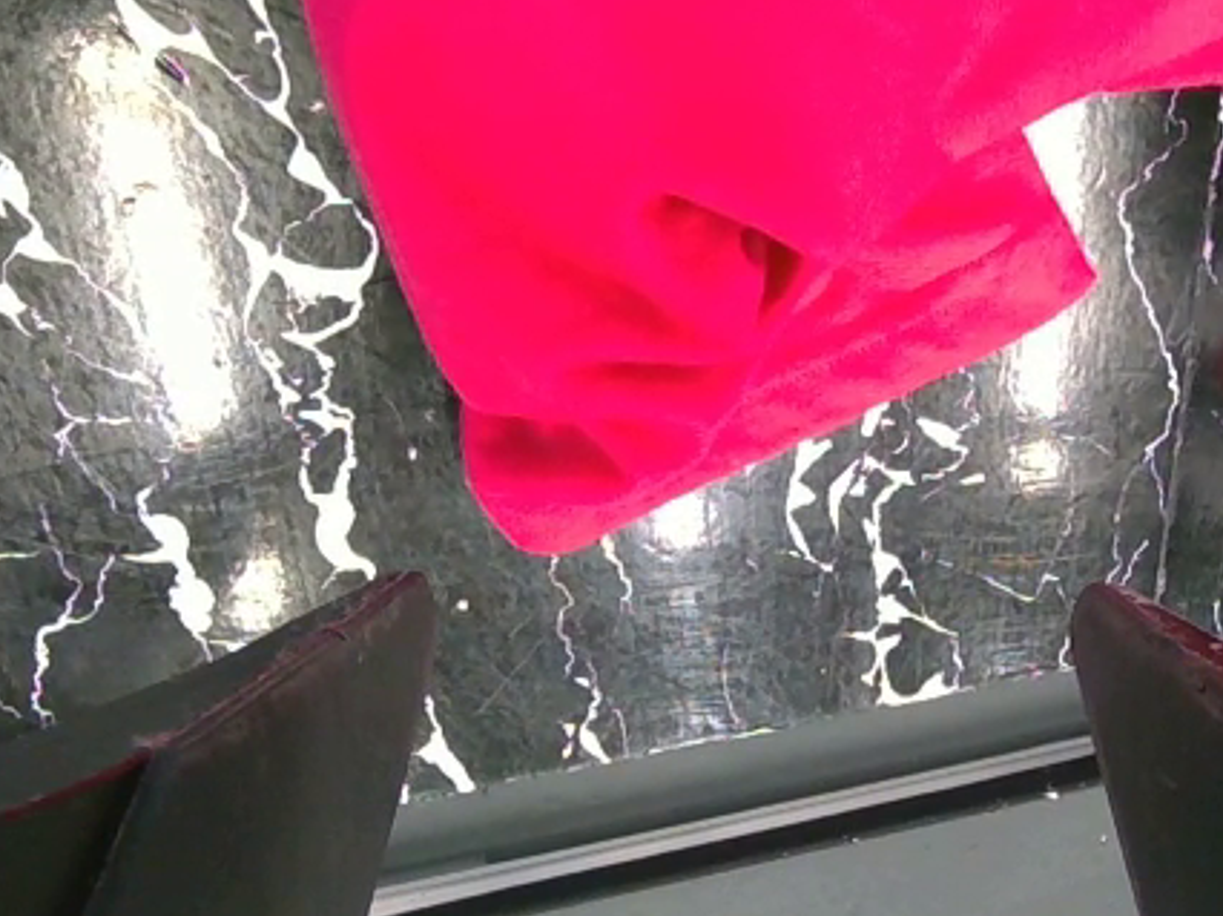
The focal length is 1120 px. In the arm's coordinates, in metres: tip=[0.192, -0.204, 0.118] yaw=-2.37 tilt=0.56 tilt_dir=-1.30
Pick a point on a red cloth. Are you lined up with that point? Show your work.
Red cloth: pixel (690, 50)
Going straight down, the gripper lands at: (650, 436)
Gap right in the image ≈ 0.006 m
Gap up in the image ≈ 0.069 m
Image right, in the arm's axes = (cos(yaw), sin(yaw)) = (cos(-2.37), sin(-2.37)) = (-0.717, -0.697)
Image up, in the arm's axes = (-sin(yaw), cos(yaw)) = (0.697, -0.717)
Move = gap right × image right + gap up × image up = 0.006 × (-0.717, -0.697) + 0.069 × (0.697, -0.717) = (0.044, -0.054) m
Target = tip + move = (0.192, -0.204) + (0.044, -0.054) = (0.236, -0.258) m
Distance to move = √(0.044² + (-0.054)²) = 0.070 m
Lined up (within 0.02 m)? 0.070 ≥ 0.02, so no
